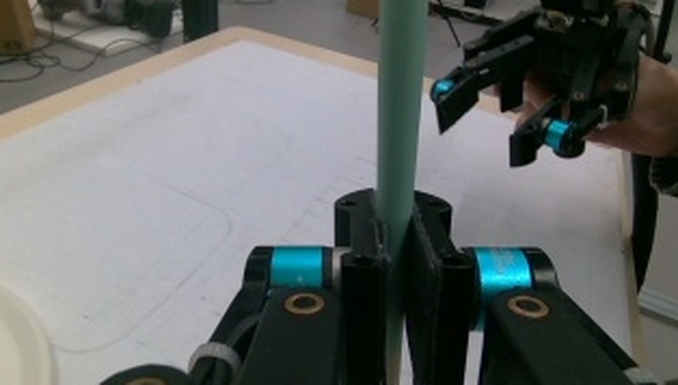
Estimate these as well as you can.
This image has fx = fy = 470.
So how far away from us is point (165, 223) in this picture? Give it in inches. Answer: Approx. 13.1 in.
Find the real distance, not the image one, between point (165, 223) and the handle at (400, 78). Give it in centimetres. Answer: Approx. 28.7 cm.
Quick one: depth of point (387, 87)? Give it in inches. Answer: Approx. 3.3 in.
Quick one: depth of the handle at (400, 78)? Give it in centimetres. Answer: Approx. 8.3 cm.
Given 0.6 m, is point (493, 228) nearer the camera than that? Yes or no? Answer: Yes.
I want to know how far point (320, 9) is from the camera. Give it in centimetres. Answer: Approx. 307.4 cm.
